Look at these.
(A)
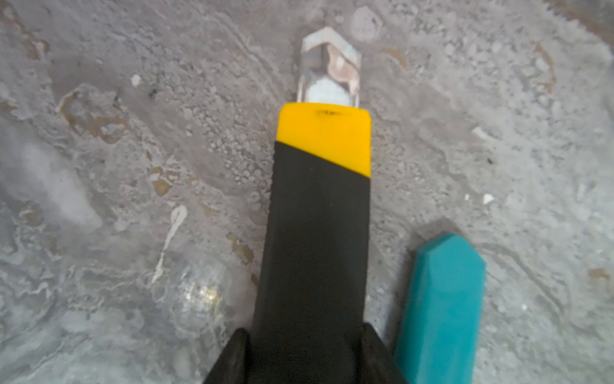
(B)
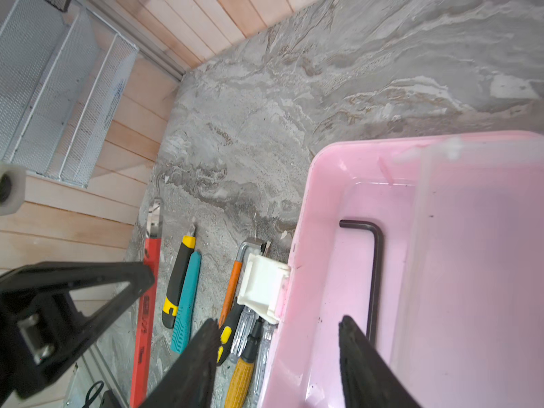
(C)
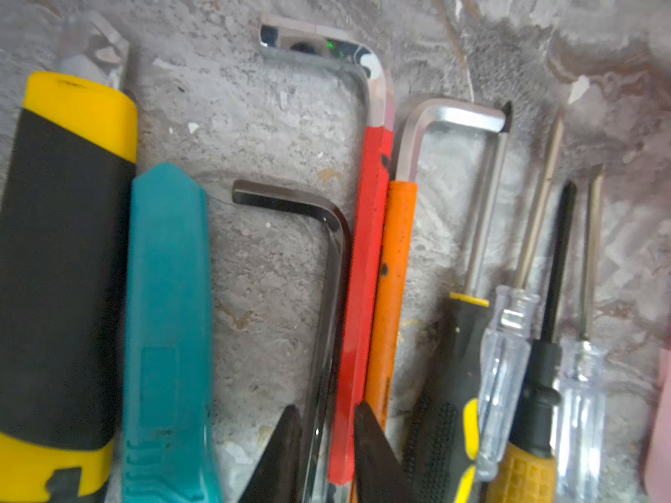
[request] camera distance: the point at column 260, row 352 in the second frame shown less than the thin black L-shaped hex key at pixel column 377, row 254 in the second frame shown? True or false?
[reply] false
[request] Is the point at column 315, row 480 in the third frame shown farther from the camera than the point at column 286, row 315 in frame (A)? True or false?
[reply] true
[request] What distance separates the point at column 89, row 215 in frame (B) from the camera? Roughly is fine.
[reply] approx. 596 millimetres
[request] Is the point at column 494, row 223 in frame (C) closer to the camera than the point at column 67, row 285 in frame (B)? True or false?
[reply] true
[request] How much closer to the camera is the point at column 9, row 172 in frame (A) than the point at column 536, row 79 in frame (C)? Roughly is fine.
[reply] 36 millimetres
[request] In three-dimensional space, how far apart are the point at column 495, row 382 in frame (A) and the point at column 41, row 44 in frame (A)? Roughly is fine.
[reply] approx. 195 millimetres
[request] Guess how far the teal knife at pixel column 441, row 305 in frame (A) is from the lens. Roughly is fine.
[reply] approx. 91 millimetres
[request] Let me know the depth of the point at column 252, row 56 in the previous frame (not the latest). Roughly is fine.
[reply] approx. 463 millimetres
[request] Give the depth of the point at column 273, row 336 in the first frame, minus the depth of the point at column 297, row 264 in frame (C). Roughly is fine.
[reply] -34 millimetres
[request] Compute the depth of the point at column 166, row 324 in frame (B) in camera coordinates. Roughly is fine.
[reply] approx. 381 millimetres
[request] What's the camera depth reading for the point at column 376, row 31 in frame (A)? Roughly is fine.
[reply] approx. 89 millimetres
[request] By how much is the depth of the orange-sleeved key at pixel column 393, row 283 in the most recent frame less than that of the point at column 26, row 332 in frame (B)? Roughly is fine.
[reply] 30 millimetres
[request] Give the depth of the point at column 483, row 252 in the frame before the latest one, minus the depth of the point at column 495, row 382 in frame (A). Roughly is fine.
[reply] 70 millimetres
